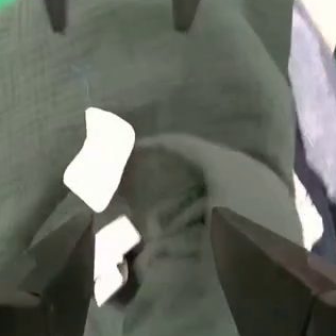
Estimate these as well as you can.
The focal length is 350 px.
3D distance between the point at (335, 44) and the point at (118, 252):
27.8 centimeters
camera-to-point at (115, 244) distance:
18.4 centimeters
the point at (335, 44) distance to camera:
33.2 centimeters
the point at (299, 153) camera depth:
28.7 centimeters
